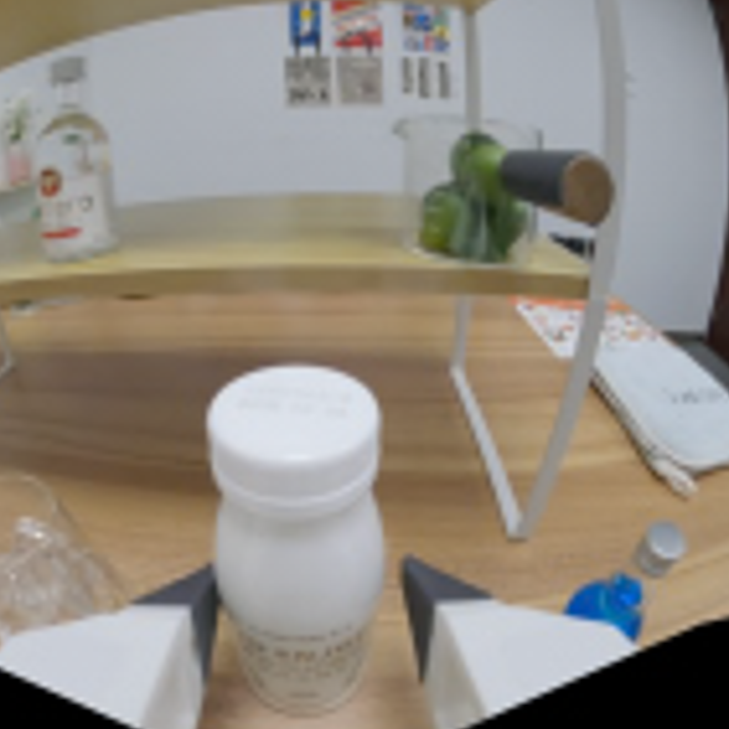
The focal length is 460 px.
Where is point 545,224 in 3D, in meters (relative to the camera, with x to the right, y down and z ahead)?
(0.895, -0.658, 1.996)

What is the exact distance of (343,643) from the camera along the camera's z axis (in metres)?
0.116

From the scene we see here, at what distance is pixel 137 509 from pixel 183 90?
77.58 inches

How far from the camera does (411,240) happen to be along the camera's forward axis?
179 mm

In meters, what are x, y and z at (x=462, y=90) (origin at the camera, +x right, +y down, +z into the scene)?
(0.469, -1.177, 1.675)

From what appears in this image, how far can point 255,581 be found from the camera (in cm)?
9.9

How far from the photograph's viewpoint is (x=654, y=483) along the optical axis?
0.281m

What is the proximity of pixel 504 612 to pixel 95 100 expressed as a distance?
2.312 m

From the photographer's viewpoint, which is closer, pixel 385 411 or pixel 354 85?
pixel 385 411

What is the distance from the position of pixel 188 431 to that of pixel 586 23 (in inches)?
95.08

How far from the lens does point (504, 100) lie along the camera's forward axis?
1696mm

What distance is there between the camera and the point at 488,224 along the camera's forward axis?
157mm

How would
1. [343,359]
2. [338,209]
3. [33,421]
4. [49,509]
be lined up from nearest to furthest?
[49,509]
[338,209]
[33,421]
[343,359]

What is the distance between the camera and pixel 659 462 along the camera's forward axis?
28.6 cm

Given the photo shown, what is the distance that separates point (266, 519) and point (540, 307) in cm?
56.4

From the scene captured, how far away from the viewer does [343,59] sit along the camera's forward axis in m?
1.590

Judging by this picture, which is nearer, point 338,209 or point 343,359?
point 338,209

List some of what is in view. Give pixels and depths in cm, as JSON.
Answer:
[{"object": "two-tier shelf", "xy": [240, 261], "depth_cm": 16.1}, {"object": "white capped bottle", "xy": [297, 540], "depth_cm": 9.5}, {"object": "pale jug", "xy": [69, 183], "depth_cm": 15.1}]
